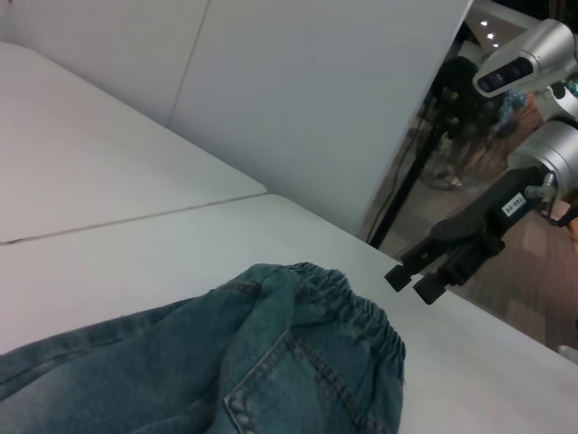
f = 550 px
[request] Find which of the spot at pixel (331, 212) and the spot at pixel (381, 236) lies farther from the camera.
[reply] The spot at pixel (381, 236).
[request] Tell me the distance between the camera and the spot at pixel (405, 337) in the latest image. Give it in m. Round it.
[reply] 0.58 m.
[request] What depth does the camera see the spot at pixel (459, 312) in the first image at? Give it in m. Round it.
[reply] 0.72 m.
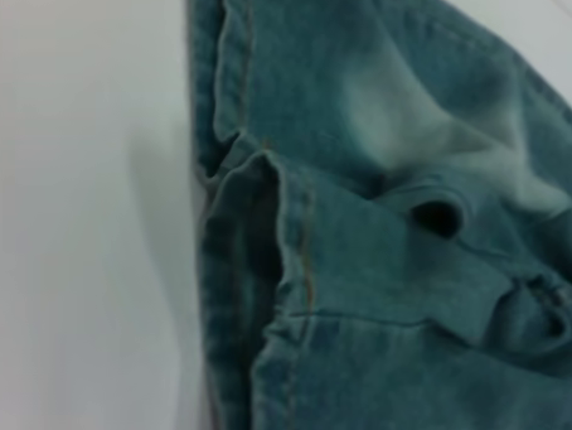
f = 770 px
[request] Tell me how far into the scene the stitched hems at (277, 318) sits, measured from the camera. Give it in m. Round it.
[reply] 0.24 m.
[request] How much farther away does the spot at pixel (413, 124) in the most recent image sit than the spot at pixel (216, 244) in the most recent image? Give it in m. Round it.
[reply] 0.13 m.
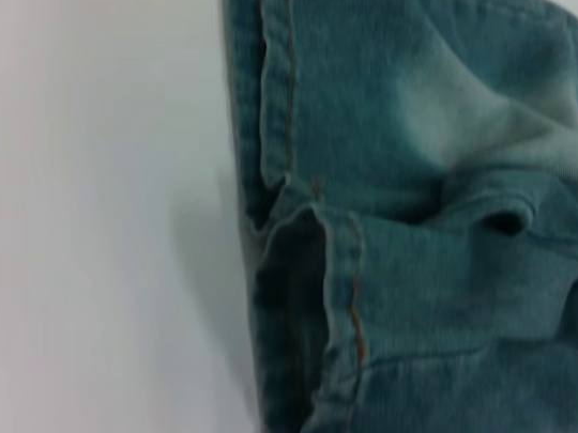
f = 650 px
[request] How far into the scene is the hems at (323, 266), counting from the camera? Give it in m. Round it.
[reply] 0.21 m.
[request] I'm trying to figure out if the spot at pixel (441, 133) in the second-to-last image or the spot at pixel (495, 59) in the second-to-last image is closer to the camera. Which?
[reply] The spot at pixel (441, 133) in the second-to-last image.
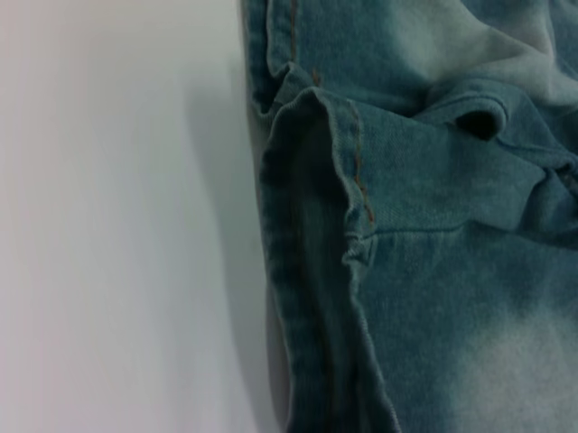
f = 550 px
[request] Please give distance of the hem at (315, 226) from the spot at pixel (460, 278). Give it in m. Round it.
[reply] 0.09 m.
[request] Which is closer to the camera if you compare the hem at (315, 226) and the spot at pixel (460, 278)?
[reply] The hem at (315, 226).
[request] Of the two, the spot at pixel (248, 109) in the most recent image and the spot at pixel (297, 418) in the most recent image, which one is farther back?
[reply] The spot at pixel (248, 109) in the most recent image.
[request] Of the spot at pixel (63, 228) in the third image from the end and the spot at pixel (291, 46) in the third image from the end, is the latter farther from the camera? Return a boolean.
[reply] True
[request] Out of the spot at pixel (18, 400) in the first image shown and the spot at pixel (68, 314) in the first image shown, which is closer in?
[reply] The spot at pixel (18, 400) in the first image shown.
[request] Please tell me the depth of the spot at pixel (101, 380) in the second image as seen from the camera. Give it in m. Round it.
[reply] 0.21 m.
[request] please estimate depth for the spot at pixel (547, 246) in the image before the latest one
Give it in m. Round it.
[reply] 0.31 m.
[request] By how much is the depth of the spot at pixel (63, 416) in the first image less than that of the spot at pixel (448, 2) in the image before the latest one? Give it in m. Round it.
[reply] 0.07 m.
